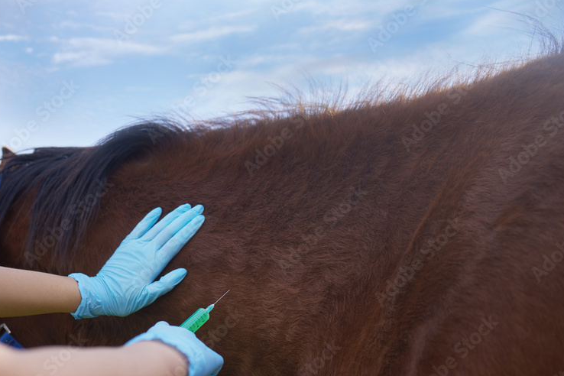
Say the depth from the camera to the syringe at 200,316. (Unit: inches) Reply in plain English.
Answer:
Seen from the camera, the syringe at 200,316 lies at a depth of 26.6 in.
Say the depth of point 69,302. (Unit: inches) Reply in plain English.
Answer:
Seen from the camera, point 69,302 lies at a depth of 27.8 in.
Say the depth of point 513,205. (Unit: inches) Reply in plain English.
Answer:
Seen from the camera, point 513,205 lies at a depth of 21.5 in.
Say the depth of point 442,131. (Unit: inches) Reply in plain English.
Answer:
Seen from the camera, point 442,131 lies at a depth of 25.1 in.
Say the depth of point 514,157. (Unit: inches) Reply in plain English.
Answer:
Seen from the camera, point 514,157 lies at a depth of 22.3 in.
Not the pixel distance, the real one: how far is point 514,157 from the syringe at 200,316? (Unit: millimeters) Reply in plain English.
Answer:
The 3D distance between point 514,157 and the syringe at 200,316 comes to 366 mm.
